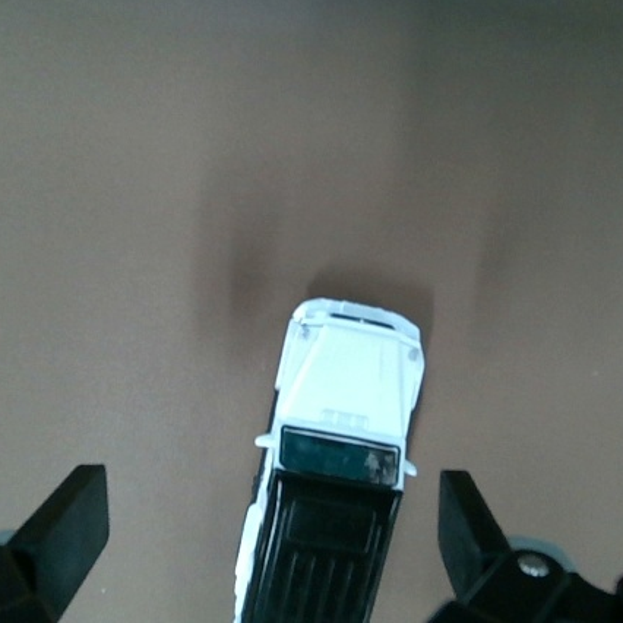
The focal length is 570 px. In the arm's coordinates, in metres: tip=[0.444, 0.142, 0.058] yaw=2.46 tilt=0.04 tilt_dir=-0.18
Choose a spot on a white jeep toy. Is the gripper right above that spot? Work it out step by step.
White jeep toy: pixel (335, 468)
Going straight down, the gripper lands at: (284, 443)
Gap right in the image ≈ 0.016 m
Gap up in the image ≈ -0.007 m
Image right, in the arm's axes = (cos(yaw), sin(yaw)) = (cos(2.46), sin(2.46)) = (-0.777, 0.630)
Image up, in the arm's axes = (-sin(yaw), cos(yaw)) = (-0.630, -0.777)
Move = gap right × image right + gap up × image up = 0.016 × (-0.777, 0.630) + (-0.007) × (-0.630, -0.777) = (-0.008, 0.016) m
Goal = tip + move = (0.444, 0.142) + (-0.008, 0.016) = (0.436, 0.158) m
Length of the move = √((-0.008)² + 0.016²) = 0.018 m
Lined up (within 0.02 m)? 0.018 < 0.02, so yes
